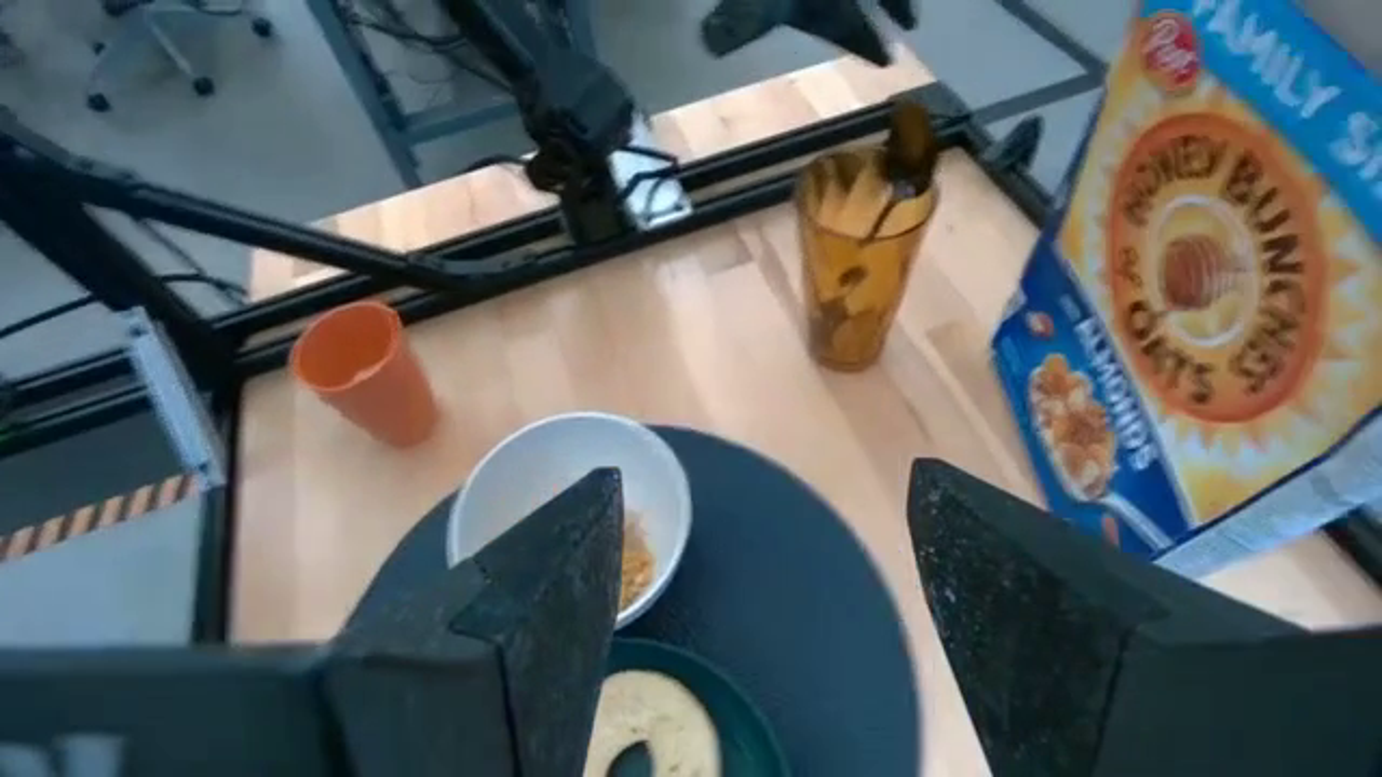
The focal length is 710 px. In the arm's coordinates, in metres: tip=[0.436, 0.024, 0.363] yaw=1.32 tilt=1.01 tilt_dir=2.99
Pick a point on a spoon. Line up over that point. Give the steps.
Spoon: at (903, 143)
Going straight down, the gripper lands: below the picture
Offset right in the picture ≈ 0.094 m
Offset up in the picture ≈ 0.329 m
Picture right, in the arm's axes = (cos(yaw), sin(yaw)) = (cos(1.32), sin(1.32)) = (0.248, 0.969)
Picture up, in the arm's axes = (-sin(yaw), cos(yaw)) = (-0.969, 0.248)
Move = offset right * picture right + offset up * picture up = 0.094 * (0.248, 0.969) + 0.329 * (-0.969, 0.248) = (-0.295, 0.173) m
Goal = tip + move = (0.436, 0.024) + (-0.295, 0.173) = (0.141, 0.197) m
Length of the move = sqrt((-0.295)^2 + 0.173^2) = 0.342 m
Already lined up (within 0.02 m)? 0.342 >= 0.02, so no
